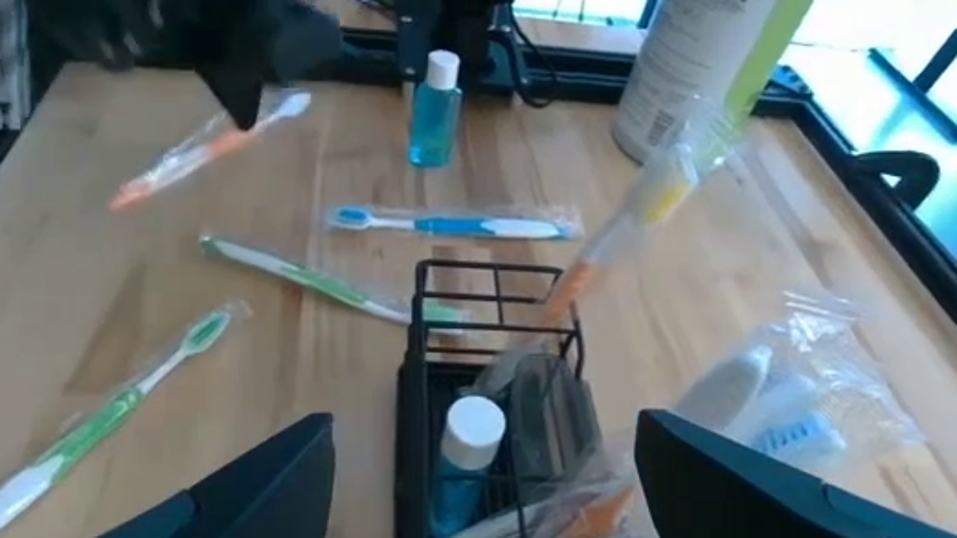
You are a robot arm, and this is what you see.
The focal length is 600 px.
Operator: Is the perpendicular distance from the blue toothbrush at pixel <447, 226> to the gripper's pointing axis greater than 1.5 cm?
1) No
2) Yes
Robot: 2
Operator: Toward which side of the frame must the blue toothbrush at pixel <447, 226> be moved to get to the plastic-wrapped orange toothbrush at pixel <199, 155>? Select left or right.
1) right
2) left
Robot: 2
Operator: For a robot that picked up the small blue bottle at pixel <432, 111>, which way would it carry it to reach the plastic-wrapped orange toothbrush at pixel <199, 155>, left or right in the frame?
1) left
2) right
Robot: 1
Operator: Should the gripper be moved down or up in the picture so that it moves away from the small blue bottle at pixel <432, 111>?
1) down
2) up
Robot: 1
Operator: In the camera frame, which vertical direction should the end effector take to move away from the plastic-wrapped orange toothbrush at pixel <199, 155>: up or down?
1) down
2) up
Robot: 1
